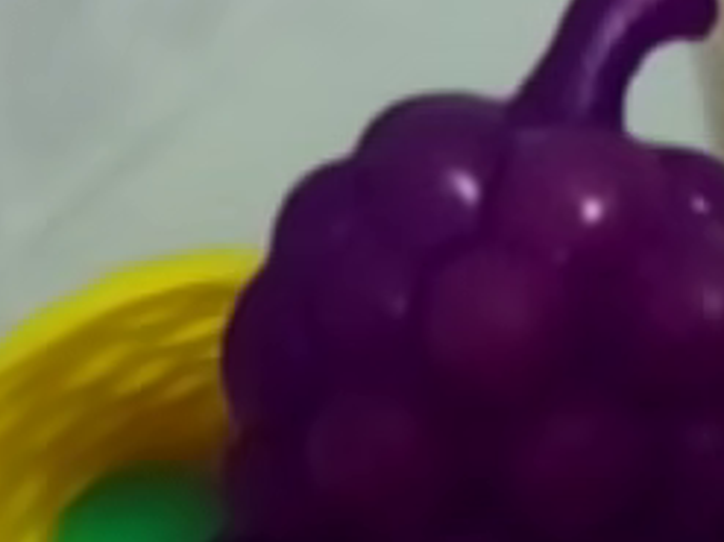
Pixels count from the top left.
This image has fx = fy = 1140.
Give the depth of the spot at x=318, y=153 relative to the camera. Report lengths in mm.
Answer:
approximately 352 mm
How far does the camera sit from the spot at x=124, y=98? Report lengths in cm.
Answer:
approximately 38.1 cm
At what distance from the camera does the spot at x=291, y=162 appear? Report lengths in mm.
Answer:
approximately 355 mm
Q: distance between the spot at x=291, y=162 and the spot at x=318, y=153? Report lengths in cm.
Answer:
approximately 0.9 cm
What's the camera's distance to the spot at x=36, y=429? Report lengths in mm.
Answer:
approximately 284 mm
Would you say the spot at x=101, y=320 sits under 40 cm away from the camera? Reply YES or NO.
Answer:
YES
